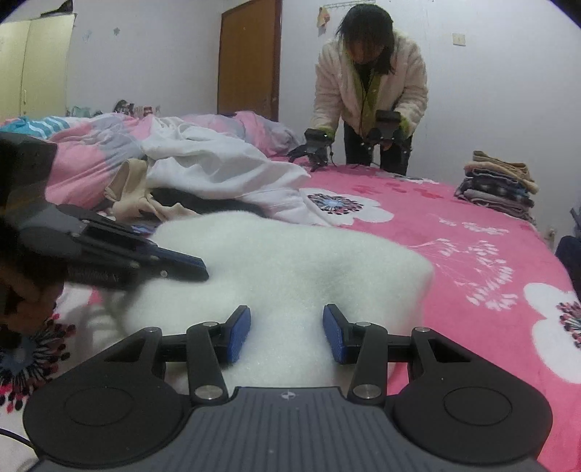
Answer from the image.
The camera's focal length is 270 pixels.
pixel (328, 372) or pixel (179, 179) farther away: pixel (179, 179)
pixel (364, 239) or pixel (254, 228) farther away: pixel (254, 228)
pixel (473, 321) or pixel (238, 39) farther away: pixel (238, 39)
pixel (109, 138) camera range (centimetres): 47.5
